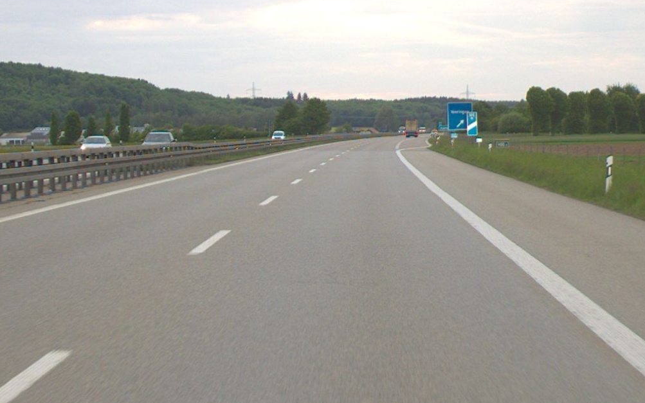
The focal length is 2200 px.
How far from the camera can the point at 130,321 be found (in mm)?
17541

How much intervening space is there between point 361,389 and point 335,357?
5.97ft

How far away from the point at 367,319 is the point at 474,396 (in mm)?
4983

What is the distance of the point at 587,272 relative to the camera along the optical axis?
23.6 meters

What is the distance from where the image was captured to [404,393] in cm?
1292

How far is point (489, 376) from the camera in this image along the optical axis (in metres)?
13.9

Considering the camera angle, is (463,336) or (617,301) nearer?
(463,336)

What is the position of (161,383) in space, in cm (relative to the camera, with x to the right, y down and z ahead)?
(-98, 110, 1349)

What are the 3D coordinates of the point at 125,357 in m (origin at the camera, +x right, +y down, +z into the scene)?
(-1.33, 1.04, 14.96)

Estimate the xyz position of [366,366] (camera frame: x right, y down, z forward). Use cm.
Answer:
(29, 107, 1450)

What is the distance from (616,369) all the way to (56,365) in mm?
3611

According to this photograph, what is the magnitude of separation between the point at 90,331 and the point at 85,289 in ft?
13.2

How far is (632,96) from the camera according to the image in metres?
43.4

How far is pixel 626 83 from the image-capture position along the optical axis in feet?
143

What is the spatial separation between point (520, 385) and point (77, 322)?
5117 mm

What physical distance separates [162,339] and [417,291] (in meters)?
4.99

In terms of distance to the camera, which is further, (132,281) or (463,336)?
(132,281)

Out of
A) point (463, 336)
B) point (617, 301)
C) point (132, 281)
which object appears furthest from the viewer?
point (132, 281)

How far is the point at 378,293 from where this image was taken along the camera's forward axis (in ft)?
66.7

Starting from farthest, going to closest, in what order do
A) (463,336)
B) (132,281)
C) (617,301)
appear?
(132,281), (617,301), (463,336)

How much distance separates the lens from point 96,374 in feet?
45.5

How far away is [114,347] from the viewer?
612 inches
